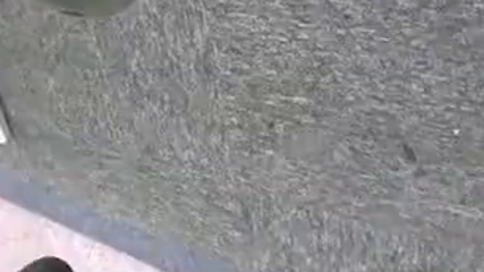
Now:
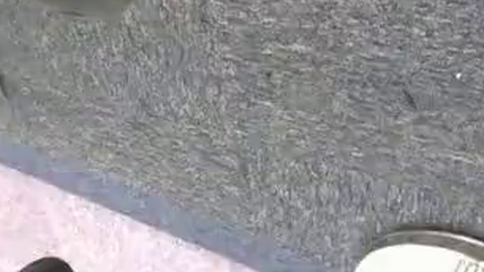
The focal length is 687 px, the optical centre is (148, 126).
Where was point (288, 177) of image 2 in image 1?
[290, 224]
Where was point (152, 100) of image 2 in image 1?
[157, 145]
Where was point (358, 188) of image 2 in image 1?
[359, 238]
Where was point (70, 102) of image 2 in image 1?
[76, 143]
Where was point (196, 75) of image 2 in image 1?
[201, 122]
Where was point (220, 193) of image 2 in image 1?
[223, 238]
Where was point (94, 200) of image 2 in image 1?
[99, 239]
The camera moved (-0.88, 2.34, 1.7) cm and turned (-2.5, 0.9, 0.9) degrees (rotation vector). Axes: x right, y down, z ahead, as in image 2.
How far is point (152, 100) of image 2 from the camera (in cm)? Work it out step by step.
Match in image 1: (157, 145)
Lens distortion: small
With the camera's turn undone = (157, 145) rotated by (2.5, -0.9, -0.9) degrees = (146, 115)
Disparity in y = 115 − 100 = 15 px
Pixels from centre = 115 − 126 = -11 px
Depth = (focal length × move down − pixels from centre × move ahead) ÷ disparity = (687 × 2.34 − (-11) × 1.7) ÷ 15 = (1607.58 − (-18.7)) ÷ 15 = 1626.28 ÷ 15 = 108.4 cm
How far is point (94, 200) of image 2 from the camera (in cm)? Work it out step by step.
Match in image 1: (99, 239)
Lens distortion: small
With the camera's turn undone = (99, 239) rotated by (2.5, -0.9, -0.9) degrees = (90, 209)
Disparity in y = 209 − 200 = 9 px, too small to triangulate
Depth by eye ≈ 144.4 cm
